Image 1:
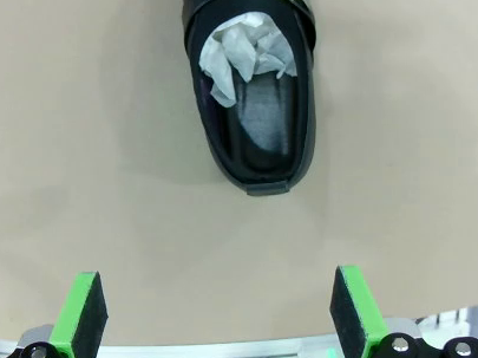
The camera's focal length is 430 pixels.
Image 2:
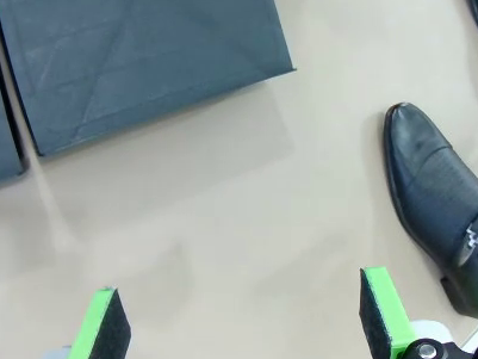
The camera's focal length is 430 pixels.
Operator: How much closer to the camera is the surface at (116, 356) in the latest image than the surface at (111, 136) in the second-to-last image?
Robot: 8.9 inches
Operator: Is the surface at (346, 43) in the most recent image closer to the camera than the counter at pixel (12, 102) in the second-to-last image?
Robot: No
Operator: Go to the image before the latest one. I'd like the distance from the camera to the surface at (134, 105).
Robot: Approximately 13.4 inches
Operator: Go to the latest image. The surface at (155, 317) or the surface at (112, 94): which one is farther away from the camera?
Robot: The surface at (155, 317)
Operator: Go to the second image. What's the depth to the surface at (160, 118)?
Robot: Approximately 14.6 inches
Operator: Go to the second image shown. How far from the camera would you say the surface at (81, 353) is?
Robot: Approximately 4.0 inches
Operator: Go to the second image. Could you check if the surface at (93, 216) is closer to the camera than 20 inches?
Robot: Yes
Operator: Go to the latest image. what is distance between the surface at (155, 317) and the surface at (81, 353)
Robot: Approximately 10.1 inches
